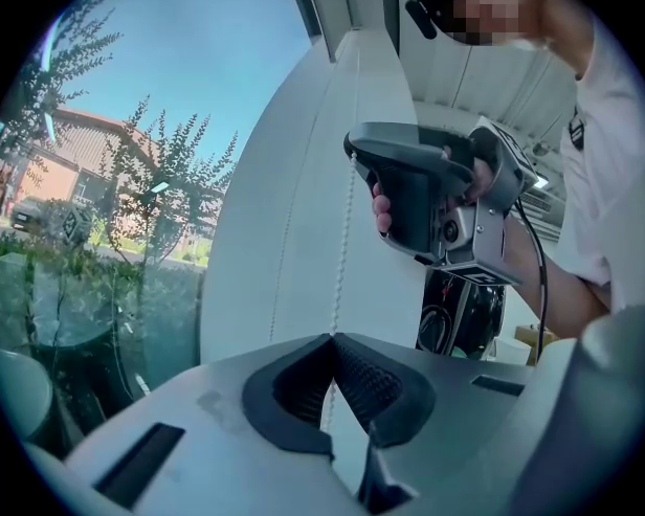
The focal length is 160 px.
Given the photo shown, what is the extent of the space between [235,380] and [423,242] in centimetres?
16.2

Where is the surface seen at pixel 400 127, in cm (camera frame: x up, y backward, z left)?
(9.8, -9.0, -5.7)

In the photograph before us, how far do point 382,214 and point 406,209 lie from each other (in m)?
0.022

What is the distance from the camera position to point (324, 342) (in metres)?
0.091

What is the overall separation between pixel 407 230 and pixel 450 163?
65 millimetres

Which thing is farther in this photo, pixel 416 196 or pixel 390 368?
pixel 416 196

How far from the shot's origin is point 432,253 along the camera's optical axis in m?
0.124

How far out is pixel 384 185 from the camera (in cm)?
12.8

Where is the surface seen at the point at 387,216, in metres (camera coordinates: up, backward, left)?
(0.038, -0.132, -0.058)

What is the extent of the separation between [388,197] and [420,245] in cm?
5.2

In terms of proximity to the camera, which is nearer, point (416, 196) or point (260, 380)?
point (260, 380)

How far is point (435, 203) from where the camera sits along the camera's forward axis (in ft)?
0.386

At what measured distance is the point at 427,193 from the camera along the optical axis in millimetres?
118

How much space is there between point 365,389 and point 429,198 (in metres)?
0.152

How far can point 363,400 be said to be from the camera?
0.229 ft

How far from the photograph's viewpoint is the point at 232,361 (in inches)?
2.54

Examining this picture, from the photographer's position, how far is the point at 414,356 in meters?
0.064

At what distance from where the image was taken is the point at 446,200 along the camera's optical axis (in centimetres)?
11.3

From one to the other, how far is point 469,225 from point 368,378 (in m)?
0.117

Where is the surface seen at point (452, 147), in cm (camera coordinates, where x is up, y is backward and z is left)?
(8.2, -8.1, -9.5)
